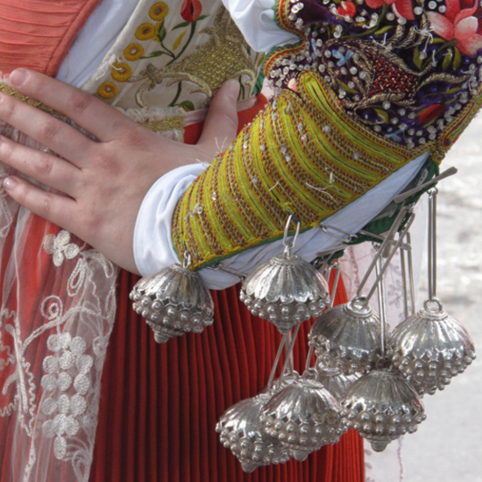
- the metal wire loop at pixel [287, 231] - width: 1 cm
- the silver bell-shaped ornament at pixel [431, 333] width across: 6 cm
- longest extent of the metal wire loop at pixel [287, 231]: 3 cm
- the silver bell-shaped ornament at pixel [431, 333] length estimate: 15 cm
